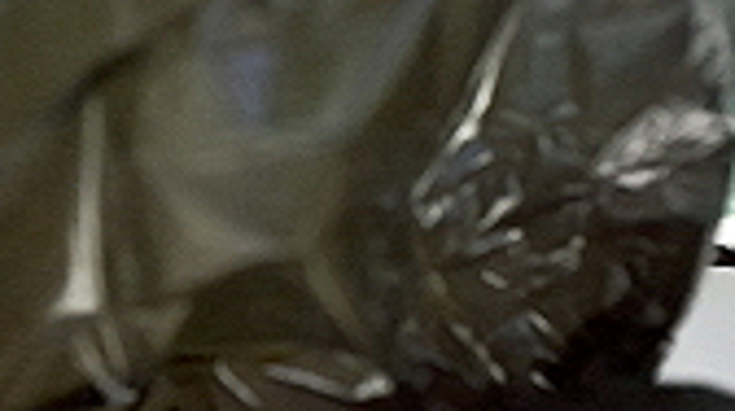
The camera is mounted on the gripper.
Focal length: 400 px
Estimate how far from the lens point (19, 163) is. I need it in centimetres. Approximately 11.1 cm
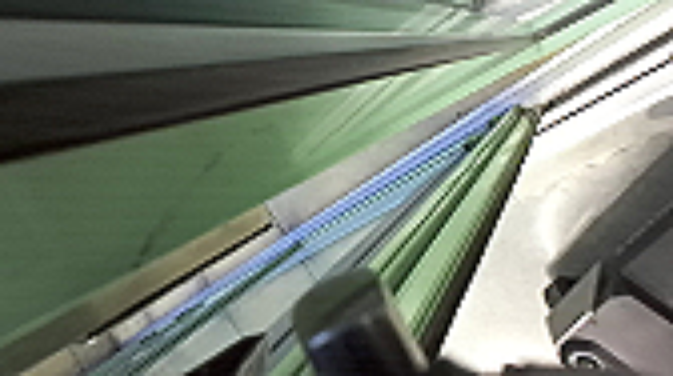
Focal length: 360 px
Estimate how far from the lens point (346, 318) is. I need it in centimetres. Approximately 9.3 cm
